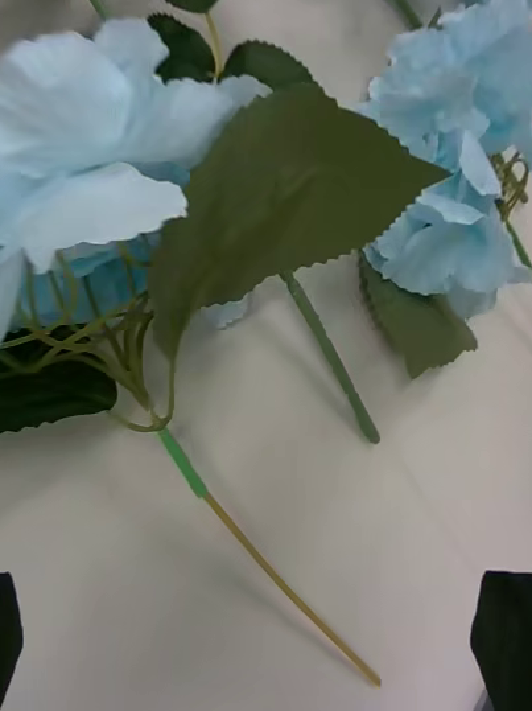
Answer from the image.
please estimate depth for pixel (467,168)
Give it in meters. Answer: 0.213 meters
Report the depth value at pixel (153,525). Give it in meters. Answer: 0.208 meters
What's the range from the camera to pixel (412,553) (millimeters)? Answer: 275 millimeters
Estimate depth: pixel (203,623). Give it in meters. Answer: 0.214 meters
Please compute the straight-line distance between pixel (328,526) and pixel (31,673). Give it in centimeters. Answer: 13.4 centimeters
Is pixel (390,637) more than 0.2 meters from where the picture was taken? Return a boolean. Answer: True
